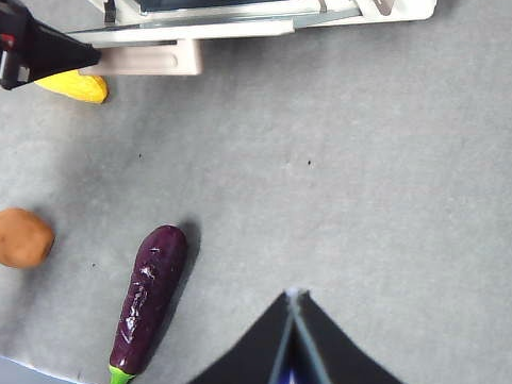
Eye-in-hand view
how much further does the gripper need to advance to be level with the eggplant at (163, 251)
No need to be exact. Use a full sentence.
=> The gripper's remaining advance to be level with the eggplant at (163, 251) is 31 centimetres.
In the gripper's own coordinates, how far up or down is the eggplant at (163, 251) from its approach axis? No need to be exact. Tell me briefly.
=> The gripper should go 14 centimetres down.
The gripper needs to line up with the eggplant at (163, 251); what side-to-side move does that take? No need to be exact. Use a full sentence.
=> Compared with the fingertips, the eggplant at (163, 251) sits off to the side by 13 centimetres left.
